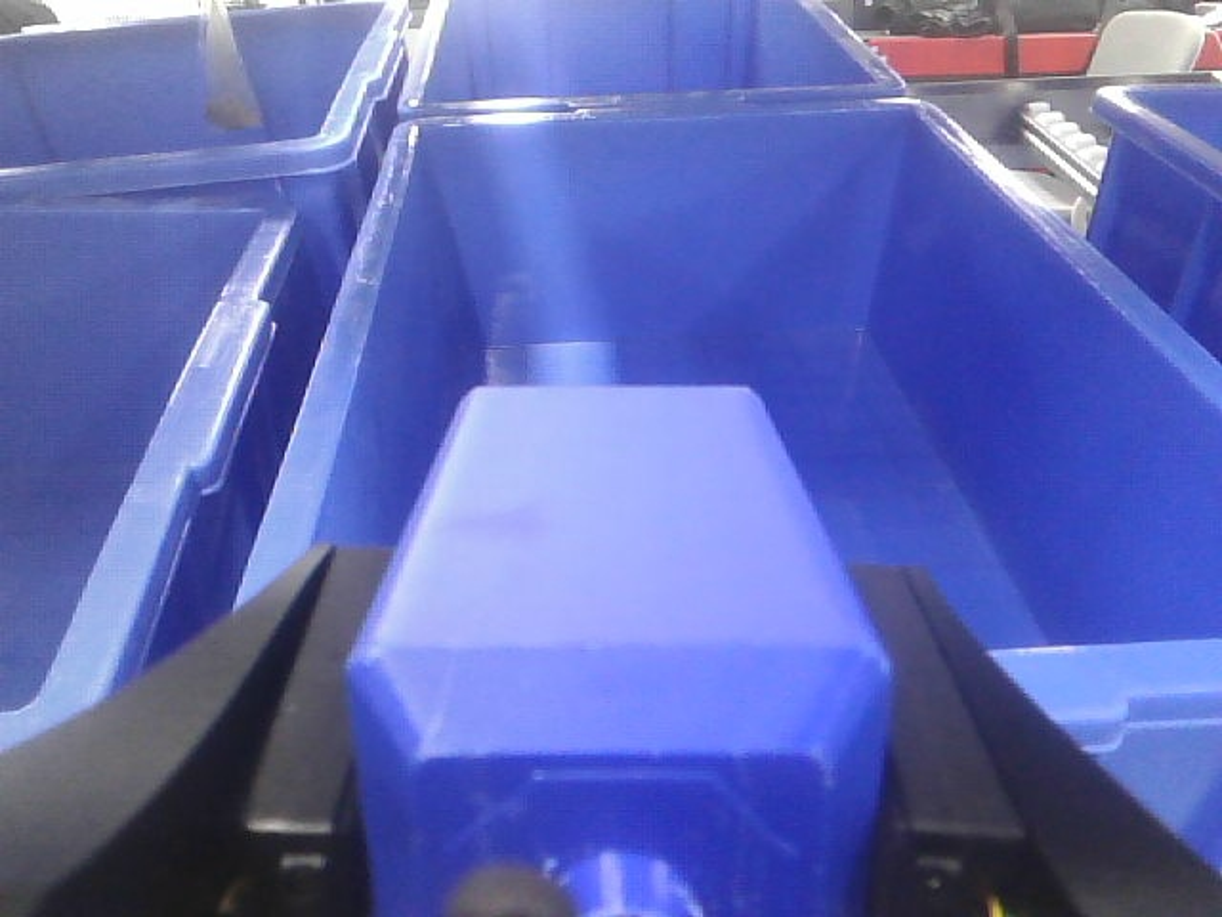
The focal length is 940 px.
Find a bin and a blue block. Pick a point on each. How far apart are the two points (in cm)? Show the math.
Bin: pixel (991, 363), depth ≈ 51.9 cm
Blue block: pixel (611, 574), depth ≈ 8.6 cm
Gap in the image plane ≈ 22.2 cm
Depth gap = 51.9 − 8.6 = 43.3 cm
Straight-line distance = √(gap in the image plane² + depth gap²) = √(22.2² + 43.3²) = 48.7 cm
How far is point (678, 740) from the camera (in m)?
0.066
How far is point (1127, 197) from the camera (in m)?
0.613
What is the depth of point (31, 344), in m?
0.547
